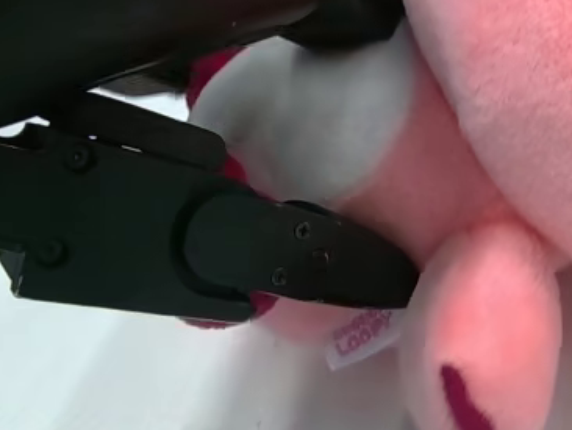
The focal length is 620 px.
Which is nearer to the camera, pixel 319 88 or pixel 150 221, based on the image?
pixel 150 221

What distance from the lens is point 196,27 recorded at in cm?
7.6

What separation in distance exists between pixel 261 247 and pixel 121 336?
13.1 centimetres

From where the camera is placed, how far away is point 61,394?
0.21 meters

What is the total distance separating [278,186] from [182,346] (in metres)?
0.10

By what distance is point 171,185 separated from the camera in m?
0.10

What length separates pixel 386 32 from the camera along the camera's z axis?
122 mm

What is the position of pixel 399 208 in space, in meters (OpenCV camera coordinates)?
(0.021, -0.001, 0.112)

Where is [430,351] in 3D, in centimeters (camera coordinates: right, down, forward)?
(2.4, 2.2, 10.2)

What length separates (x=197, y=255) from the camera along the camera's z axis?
9.7 centimetres

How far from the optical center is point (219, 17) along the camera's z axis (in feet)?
0.26

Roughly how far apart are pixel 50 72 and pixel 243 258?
4.5cm

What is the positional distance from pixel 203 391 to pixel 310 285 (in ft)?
0.29

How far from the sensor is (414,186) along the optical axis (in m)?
0.11

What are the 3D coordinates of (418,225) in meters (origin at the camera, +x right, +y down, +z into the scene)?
(0.024, 0.002, 0.114)

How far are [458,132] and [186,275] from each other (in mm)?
54

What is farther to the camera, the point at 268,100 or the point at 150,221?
the point at 268,100

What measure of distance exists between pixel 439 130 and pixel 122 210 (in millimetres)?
57

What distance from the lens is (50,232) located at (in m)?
0.09

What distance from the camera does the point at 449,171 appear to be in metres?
0.11
